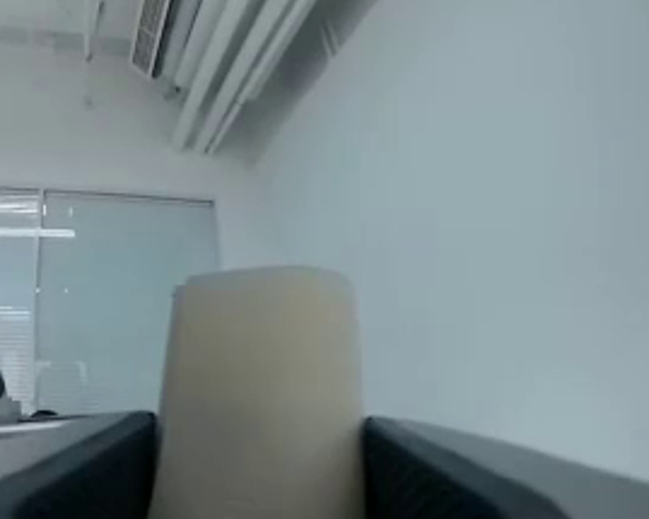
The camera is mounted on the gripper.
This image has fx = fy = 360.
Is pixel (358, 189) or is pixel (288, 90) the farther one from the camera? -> pixel (288, 90)
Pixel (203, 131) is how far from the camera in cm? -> 221
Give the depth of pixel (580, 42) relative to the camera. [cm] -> 81
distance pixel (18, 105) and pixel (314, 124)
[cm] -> 191
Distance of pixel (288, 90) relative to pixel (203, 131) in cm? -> 61
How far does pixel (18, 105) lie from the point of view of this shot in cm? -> 173
